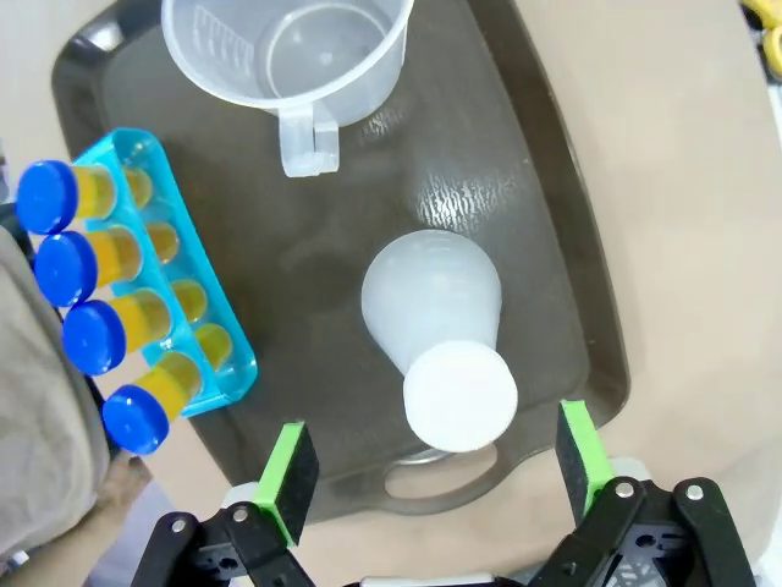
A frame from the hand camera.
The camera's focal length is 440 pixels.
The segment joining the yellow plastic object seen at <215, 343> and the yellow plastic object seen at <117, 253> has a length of 81 mm.
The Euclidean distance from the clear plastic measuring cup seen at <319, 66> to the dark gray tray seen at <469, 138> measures 99 mm.
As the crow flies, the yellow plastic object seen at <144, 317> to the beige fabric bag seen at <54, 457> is 269 mm.
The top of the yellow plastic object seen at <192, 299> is 49 mm above the table.
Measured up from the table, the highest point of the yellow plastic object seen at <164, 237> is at 50 mm.
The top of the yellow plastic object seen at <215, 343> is 49 mm above the table.
